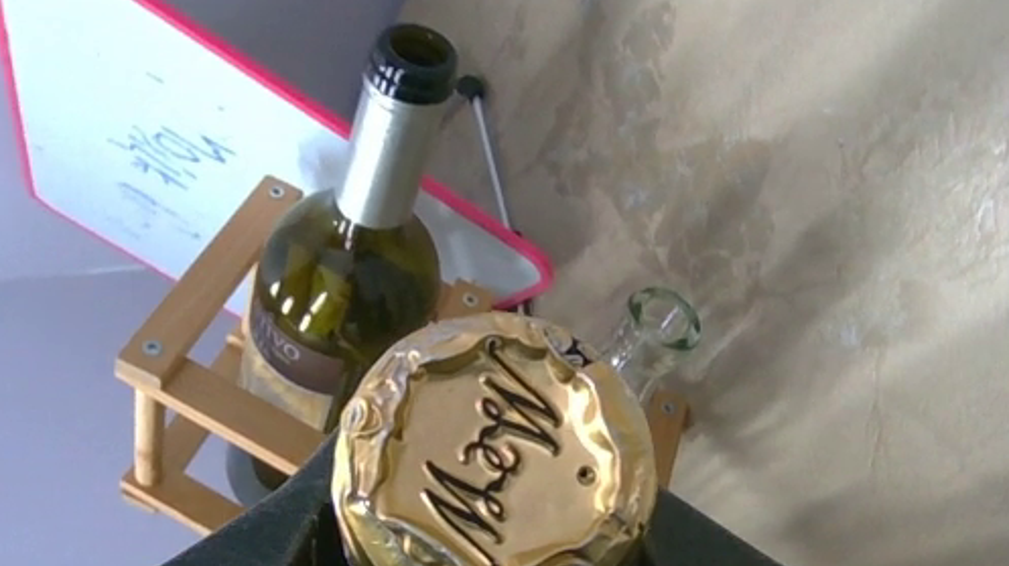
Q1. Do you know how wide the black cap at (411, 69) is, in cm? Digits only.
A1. 2.6

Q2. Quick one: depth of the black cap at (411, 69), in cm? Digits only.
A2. 27.1

